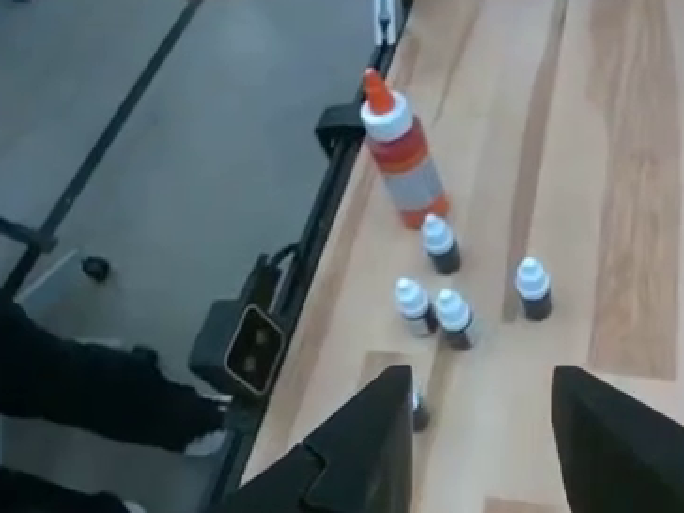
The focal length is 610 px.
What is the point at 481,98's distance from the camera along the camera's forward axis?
46.6 cm

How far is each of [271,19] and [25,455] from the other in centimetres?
162.2

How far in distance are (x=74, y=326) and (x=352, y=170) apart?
4.822 feet

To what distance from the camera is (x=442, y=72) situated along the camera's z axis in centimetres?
50.0

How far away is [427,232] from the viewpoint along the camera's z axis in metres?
0.359

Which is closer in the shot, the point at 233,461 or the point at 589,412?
the point at 589,412

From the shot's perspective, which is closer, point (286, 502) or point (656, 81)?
point (286, 502)

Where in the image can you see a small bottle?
(418, 404)

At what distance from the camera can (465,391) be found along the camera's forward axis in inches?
13.23

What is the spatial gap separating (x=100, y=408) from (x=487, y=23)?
3.160ft

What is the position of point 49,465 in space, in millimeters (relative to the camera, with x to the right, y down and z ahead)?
(-658, 478, 1461)

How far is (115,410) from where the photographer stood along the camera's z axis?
3.841 feet

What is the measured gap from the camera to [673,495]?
0.059 metres

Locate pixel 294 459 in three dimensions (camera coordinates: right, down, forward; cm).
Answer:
(-0.5, 2.4, 7.1)

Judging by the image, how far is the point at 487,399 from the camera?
329 mm

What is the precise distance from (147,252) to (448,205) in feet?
4.958

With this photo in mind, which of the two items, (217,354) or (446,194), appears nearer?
(217,354)

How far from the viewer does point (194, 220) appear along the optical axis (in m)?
1.810
